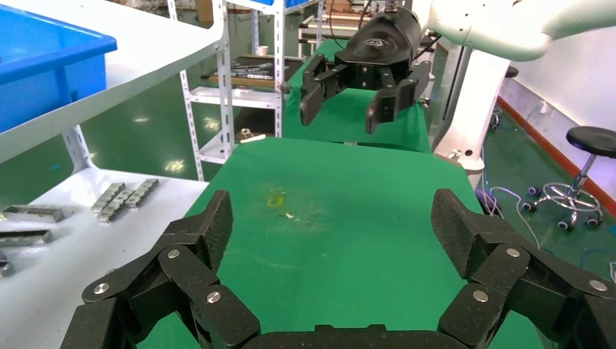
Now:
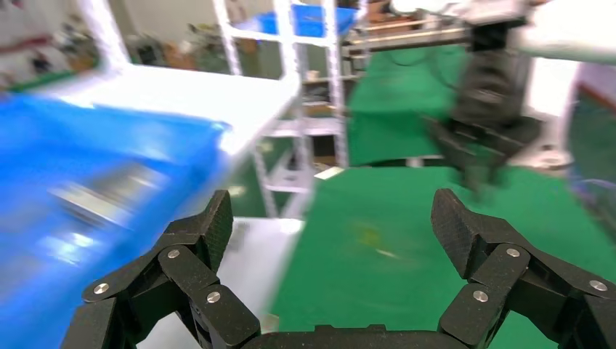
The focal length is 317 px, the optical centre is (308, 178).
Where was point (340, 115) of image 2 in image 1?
[278, 90]
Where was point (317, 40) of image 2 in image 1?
[264, 7]
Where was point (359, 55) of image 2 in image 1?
[313, 40]
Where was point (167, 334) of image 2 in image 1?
[35, 283]
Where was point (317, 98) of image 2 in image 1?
[263, 72]
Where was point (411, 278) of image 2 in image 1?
[308, 239]
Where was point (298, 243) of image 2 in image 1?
[203, 198]
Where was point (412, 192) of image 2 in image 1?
[329, 164]
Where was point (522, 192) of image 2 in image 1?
[428, 175]
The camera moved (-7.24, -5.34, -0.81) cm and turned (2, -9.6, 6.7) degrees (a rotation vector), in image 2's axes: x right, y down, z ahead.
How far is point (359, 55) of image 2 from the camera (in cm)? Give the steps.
Same point in image 1: (313, 40)
Lens distortion: small
Corrected for the turn = (313, 40) rotated by (-2, 9.6, -6.7) degrees = (351, 49)
Disparity in x = 351 − 359 = -8 px, too small to triangulate
Depth ≈ 238.4 cm
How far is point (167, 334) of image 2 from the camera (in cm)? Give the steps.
Same point in image 1: (35, 283)
Lens distortion: small
Corrected for the turn = (35, 283) rotated by (-2, 9.6, -6.7) degrees = (126, 308)
Disparity in x = 126 − 167 = -41 px
Pixels from centre = 126 − 308 = -182 px
Depth = (focal length × move right − pixels from centre × move ahead) / disparity = (317 × (-7.24) − (-182) × (-0.81)) / (-41) = (-2295.08 − 147.42) / (-41) = -2442.5 / (-41) = 59.6 cm
